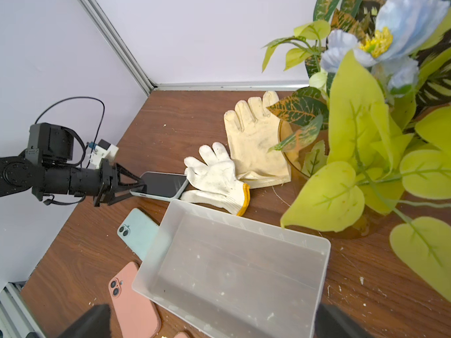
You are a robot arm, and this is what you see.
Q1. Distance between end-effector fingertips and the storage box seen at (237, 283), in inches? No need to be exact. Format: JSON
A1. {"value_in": 12}

